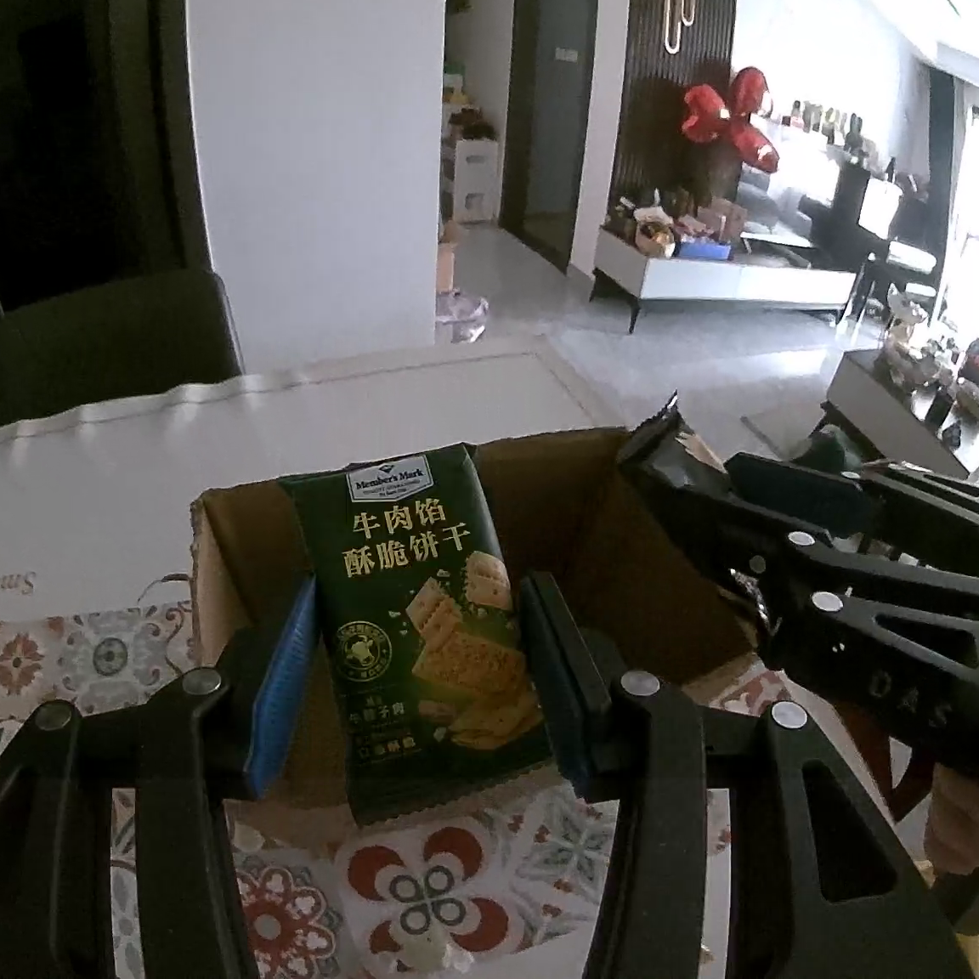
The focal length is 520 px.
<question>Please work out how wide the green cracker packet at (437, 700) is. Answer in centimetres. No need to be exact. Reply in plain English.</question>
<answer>To fit around the green cracker packet at (437, 700), the fingers should spread 4 centimetres.</answer>
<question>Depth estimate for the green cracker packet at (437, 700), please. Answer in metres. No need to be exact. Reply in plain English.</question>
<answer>The green cracker packet at (437, 700) appears at a camera distance of 0.10 metres.</answer>
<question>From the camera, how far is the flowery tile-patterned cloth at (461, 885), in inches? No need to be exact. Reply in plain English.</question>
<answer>The camera sees the flowery tile-patterned cloth at (461, 885) at a depth of 9 inches.</answer>
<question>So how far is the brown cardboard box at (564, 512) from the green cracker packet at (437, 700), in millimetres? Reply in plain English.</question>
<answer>The estimated distance from the green cracker packet at (437, 700) to the brown cardboard box at (564, 512) is 218 millimetres.</answer>
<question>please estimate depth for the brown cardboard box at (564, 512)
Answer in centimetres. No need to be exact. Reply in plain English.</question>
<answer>From the viewpoint of this photo, the brown cardboard box at (564, 512) is 30 centimetres away.</answer>
